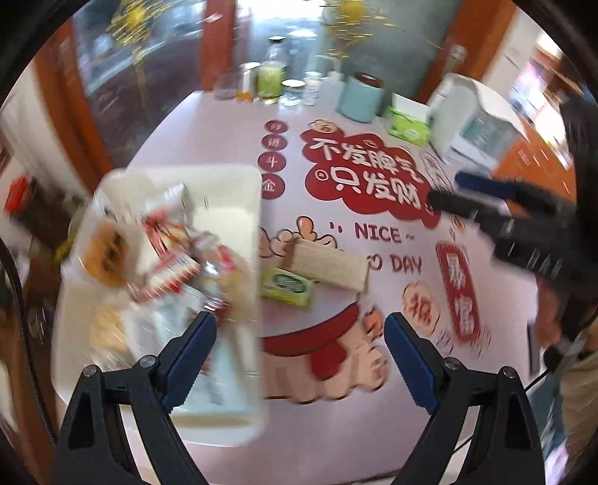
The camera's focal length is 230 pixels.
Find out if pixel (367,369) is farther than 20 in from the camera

No.

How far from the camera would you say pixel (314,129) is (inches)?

19.8 in.

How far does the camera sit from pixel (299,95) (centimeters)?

53.3 cm.

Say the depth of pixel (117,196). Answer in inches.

10.5 in.

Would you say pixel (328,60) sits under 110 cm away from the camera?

Yes.

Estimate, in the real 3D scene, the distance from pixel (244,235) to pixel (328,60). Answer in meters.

0.578 m.

